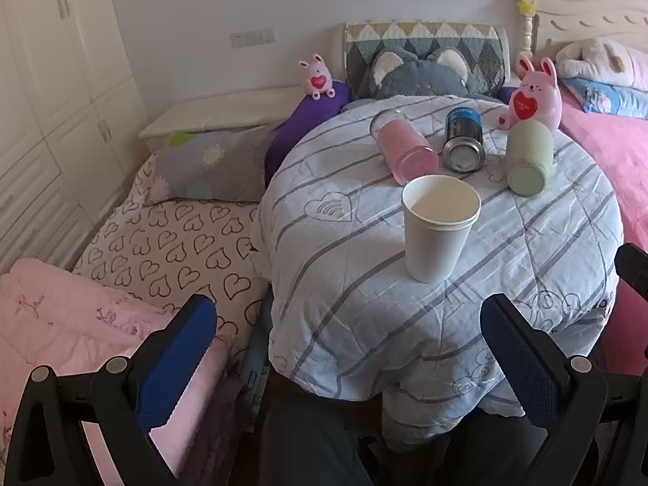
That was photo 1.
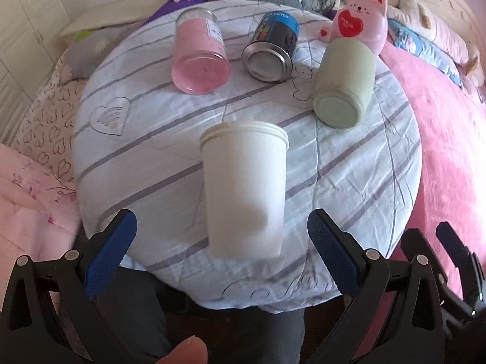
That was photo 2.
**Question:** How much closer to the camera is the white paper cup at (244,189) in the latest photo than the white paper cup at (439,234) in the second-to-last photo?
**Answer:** 129 mm.

